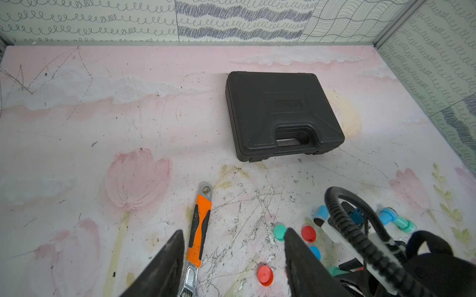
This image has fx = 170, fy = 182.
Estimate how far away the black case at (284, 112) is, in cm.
38.6
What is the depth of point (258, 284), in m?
0.274
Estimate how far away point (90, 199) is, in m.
0.278
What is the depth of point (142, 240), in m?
0.268
